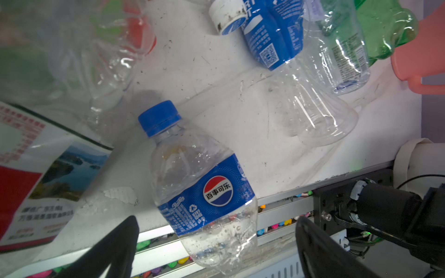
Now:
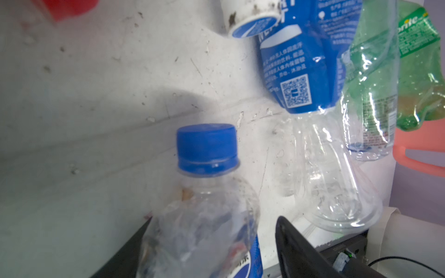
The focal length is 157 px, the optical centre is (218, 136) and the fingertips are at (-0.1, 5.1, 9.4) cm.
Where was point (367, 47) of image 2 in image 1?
[324, 6]
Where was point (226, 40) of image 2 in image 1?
[221, 37]
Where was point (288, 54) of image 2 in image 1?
[259, 34]
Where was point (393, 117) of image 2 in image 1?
[360, 51]
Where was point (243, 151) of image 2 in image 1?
[248, 107]
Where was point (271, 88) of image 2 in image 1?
[257, 59]
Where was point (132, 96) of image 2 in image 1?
[176, 87]
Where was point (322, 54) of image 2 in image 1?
[277, 27]
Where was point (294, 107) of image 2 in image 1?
[271, 66]
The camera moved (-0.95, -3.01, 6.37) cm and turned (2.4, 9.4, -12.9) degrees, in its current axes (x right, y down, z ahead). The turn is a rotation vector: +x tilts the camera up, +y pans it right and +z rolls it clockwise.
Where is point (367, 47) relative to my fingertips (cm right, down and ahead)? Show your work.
Same point in image 1: (324, 6)
Lens distortion: small
With the camera's turn undone = (324, 6) rotated by (-2.4, -9.4, 12.9) degrees = (309, 49)
Parallax in x = 309 − 367 = -58 px
Pixels from centre = 309 − 218 = 91 px
Depth = (focal length × move right − pixels from centre × move ahead) / parallax = (157 × (-0.95) − 91 × 6.37) / (-58) = (-149.15 − 579.67) / (-58) = -728.82 / (-58) = 12.6 cm
Right of the camera ≈ 12.1 cm
Down from the camera ≈ -6.7 cm
From the fingertips = (right, down, depth) − fingertips = (12.1, -6.7, 12.6) − (-0.1, 5.1, 9.4) = (12.2, -11.8, 3.2) cm
Between the fingers? no
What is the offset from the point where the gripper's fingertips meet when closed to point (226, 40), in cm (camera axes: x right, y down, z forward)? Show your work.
Same point in image 1: (221, 37)
Lens distortion: small, but non-square pixels can throw off triangulation
Depth by eye ≈ 10.8 cm
Right of the camera ≈ 0.6 cm
Down from the camera ≈ -6.2 cm
From the fingertips = (right, down, depth) − fingertips = (0.6, -6.2, 10.8) − (-0.1, 5.1, 9.4) = (0.7, -11.3, 1.4) cm
Between the fingers? no
